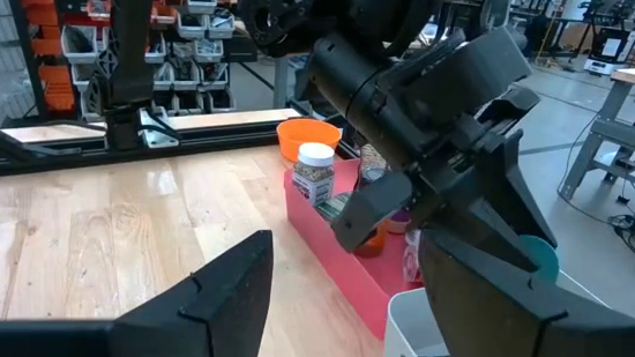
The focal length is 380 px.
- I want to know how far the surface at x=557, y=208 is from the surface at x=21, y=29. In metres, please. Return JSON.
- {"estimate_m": 3.46}
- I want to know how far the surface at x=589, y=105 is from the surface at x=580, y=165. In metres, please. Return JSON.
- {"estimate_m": 2.62}
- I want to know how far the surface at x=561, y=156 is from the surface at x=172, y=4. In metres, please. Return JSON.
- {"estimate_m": 3.11}
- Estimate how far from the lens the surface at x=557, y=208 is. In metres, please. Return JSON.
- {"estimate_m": 2.37}
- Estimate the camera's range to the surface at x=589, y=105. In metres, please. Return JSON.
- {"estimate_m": 4.42}
